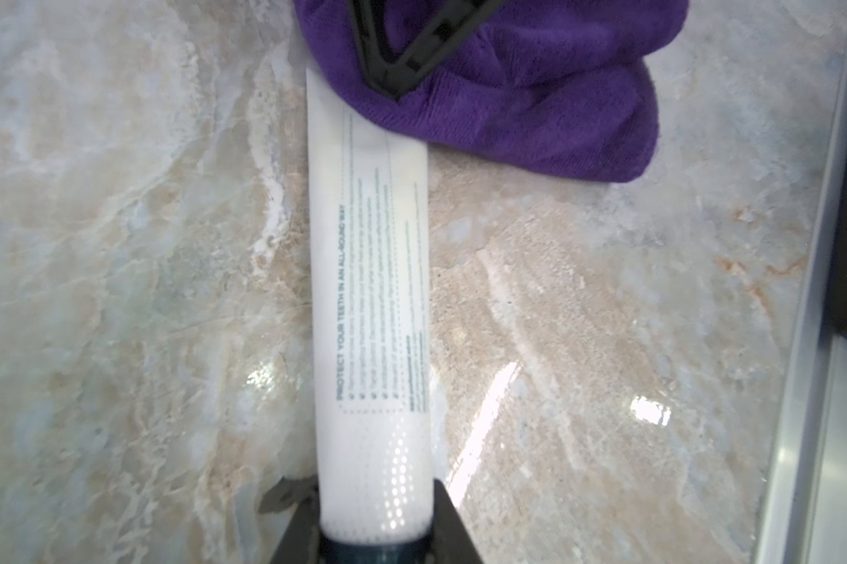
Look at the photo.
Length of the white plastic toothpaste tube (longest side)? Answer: Roughly 5 in.
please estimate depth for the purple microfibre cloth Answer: Roughly 5 in.
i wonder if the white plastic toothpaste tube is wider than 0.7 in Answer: Yes.
